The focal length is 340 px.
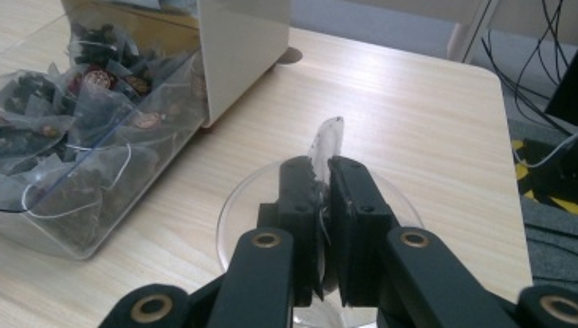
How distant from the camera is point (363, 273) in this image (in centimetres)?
7.9

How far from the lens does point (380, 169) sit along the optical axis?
275mm

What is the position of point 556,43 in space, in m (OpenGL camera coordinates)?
(0.992, 0.447, -1.258)

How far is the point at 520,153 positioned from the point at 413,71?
1.264 m

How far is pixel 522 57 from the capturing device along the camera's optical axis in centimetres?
158.6

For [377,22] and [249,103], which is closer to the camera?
[249,103]

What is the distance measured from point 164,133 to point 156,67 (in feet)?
0.193

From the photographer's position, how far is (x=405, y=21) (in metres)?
1.998

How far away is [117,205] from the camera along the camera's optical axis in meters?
0.206

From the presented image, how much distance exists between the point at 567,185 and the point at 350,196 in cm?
156.3

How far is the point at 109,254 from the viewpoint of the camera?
0.206 metres

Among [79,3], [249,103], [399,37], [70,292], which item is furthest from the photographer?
[399,37]

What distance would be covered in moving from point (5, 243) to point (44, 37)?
144mm

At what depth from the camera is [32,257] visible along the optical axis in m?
0.202

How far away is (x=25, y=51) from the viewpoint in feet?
0.767

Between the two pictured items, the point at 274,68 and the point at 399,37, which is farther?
the point at 399,37

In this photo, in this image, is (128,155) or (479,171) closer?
(128,155)

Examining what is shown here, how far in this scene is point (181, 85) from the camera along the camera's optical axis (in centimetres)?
22.5

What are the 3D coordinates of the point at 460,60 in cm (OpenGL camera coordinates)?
(73.0, 43.9, -144.6)

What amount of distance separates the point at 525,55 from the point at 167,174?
72.83 inches

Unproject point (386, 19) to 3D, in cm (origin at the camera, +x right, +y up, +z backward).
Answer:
(57.7, 85.1, -200.8)

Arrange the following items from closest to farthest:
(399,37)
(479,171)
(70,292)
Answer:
(70,292) → (479,171) → (399,37)

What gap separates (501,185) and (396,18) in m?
2.013
